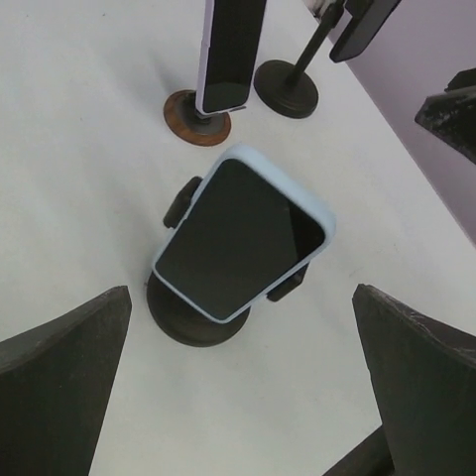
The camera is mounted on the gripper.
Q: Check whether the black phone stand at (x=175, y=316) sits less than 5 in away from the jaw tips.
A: No
